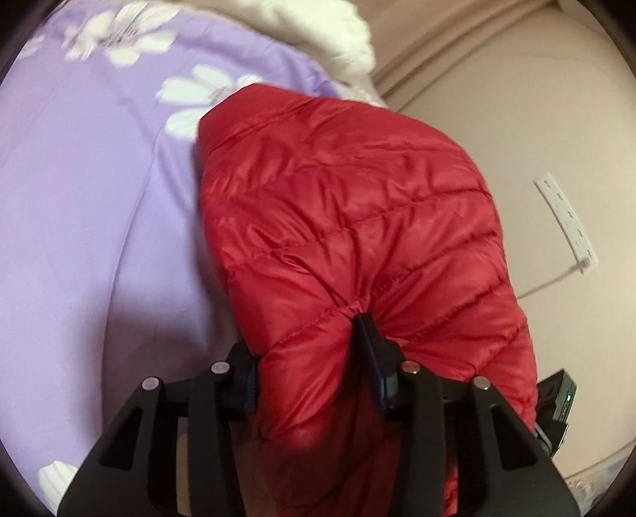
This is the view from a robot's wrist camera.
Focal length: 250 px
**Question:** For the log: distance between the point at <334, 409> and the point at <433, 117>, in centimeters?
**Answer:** 146.7 cm

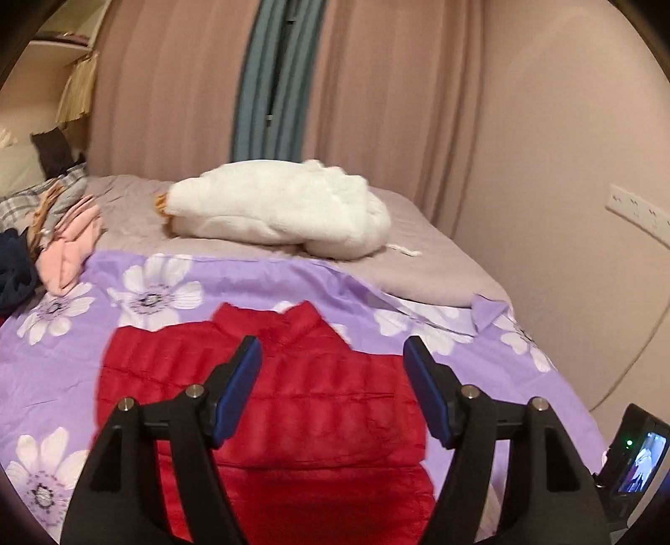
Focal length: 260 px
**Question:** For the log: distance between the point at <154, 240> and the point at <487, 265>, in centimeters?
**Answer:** 137.6 cm

